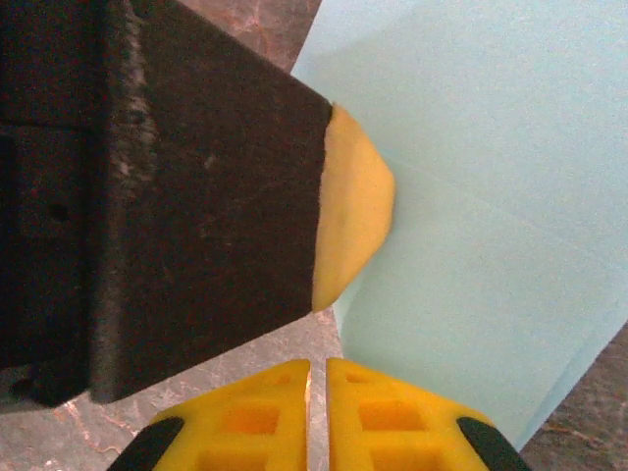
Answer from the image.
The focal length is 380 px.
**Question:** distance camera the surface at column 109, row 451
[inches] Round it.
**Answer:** 7 inches

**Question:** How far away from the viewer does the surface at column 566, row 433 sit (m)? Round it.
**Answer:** 0.08 meters

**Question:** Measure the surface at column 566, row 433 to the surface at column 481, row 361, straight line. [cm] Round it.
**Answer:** 2 centimeters

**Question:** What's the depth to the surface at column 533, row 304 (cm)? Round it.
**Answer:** 8 centimeters

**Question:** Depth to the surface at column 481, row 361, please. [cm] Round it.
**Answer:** 9 centimeters

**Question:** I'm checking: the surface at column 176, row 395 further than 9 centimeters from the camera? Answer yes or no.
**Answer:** yes

